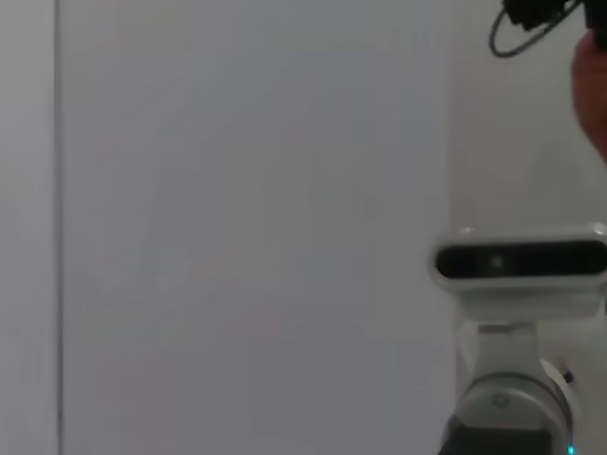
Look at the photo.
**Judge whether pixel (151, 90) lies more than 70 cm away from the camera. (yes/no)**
yes

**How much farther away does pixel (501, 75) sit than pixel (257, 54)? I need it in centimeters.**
86.5

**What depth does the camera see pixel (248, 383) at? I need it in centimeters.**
86.9

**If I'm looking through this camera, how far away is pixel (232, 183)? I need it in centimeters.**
87.4

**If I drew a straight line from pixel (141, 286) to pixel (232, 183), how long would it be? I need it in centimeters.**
13.6

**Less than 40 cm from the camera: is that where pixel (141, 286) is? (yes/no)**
no

